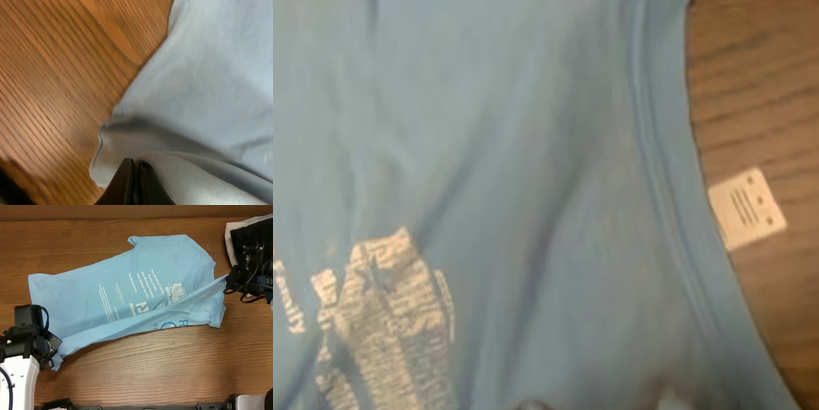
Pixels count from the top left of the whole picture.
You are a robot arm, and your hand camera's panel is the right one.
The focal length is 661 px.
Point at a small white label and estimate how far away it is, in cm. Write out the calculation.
Location: (749, 208)
Endpoints: (732, 177), (757, 237)
Size in the image = √((757 - 732)² + (237 - 177)²) = 65 px
Physical size ≈ 2.5 cm
Distance = focal length · physical size / size in the image = 661 · 2.5 / 65 = 25.4 cm
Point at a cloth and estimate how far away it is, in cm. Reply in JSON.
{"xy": [344, 146], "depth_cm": 32.0}
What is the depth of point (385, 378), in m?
0.306
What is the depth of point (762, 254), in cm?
25.4
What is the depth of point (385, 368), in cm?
30.6
